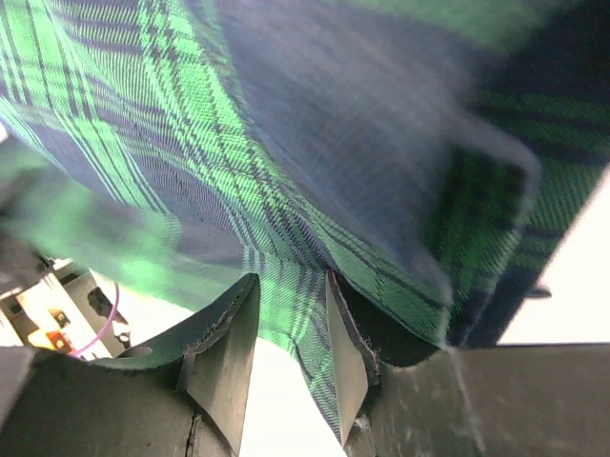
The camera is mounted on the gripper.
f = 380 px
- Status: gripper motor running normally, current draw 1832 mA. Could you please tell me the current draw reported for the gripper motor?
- The reported current draw is 1832 mA.
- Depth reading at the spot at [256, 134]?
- 0.121 m
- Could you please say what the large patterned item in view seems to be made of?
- It seems to be made of woven fabric.
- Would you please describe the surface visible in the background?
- The background is a plain, very bright, whitish surface.
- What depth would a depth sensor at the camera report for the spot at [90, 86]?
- 0.148 m
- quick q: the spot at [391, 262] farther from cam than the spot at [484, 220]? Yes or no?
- Yes
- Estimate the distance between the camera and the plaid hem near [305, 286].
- 0.150 m
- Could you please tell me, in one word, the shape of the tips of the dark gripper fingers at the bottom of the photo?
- Pointed.
